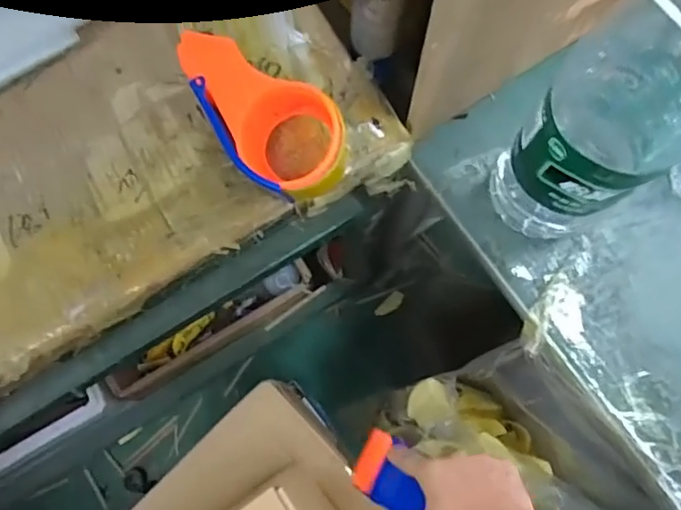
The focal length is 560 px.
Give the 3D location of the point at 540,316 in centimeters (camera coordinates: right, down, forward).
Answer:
(18.8, 5.9, 53.7)

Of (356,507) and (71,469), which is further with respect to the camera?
(71,469)

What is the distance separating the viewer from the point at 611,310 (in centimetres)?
53.6

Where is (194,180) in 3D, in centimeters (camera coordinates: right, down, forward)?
(-12.7, -6.5, 47.8)

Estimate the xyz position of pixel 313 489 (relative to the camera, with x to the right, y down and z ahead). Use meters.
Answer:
(-0.028, 0.246, 0.583)

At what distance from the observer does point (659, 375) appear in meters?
0.52

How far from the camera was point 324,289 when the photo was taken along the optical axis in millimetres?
1139

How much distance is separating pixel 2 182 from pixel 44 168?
0.124 ft

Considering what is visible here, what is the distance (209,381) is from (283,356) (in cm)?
16.9

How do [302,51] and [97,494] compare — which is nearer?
[302,51]

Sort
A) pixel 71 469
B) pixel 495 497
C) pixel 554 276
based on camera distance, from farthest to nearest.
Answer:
pixel 71 469, pixel 554 276, pixel 495 497

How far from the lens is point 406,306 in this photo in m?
1.25

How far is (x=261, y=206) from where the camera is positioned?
47.4cm

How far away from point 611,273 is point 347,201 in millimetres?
279

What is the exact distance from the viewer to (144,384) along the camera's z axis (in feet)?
3.43

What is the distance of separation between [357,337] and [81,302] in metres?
0.84

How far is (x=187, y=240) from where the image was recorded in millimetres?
466

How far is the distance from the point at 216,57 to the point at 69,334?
0.26m

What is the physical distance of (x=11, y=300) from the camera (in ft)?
1.50

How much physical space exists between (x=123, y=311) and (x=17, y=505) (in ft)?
2.93

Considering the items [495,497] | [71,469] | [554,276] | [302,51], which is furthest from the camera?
[71,469]

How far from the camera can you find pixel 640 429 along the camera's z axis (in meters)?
0.51

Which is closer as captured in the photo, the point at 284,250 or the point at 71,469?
the point at 284,250
